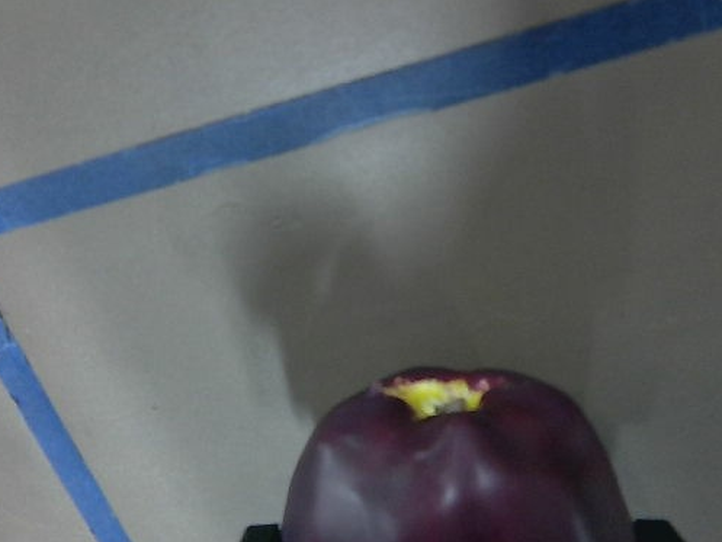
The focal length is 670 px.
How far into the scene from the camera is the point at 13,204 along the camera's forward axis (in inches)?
6.77

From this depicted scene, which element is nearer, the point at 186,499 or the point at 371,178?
the point at 371,178

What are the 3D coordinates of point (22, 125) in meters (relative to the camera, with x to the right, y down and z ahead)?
(-0.079, -0.034, 0.165)

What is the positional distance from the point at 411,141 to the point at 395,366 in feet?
0.19

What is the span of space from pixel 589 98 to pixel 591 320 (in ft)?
0.18

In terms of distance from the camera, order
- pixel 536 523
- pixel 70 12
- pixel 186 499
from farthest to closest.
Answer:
pixel 186 499
pixel 70 12
pixel 536 523

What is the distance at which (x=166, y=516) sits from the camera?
0.20 metres

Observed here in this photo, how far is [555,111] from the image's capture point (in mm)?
149

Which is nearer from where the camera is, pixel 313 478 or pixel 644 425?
pixel 313 478

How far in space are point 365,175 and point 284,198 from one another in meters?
0.02

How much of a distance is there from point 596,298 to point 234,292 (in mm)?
91

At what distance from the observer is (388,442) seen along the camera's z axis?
0.484 ft

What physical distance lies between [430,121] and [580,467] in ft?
0.28

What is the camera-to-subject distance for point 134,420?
7.52 inches

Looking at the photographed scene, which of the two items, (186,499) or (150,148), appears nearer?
(150,148)

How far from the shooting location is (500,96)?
0.491ft

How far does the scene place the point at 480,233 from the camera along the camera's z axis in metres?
0.16

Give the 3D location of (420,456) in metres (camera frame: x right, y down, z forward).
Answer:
(0.013, 0.040, 0.142)

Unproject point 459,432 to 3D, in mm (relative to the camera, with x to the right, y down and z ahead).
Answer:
(21, 35, 143)

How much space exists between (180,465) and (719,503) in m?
0.15

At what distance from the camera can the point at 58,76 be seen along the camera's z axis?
160 millimetres

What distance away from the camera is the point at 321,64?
0.499 ft

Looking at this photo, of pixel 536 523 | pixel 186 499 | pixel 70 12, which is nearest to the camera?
pixel 536 523
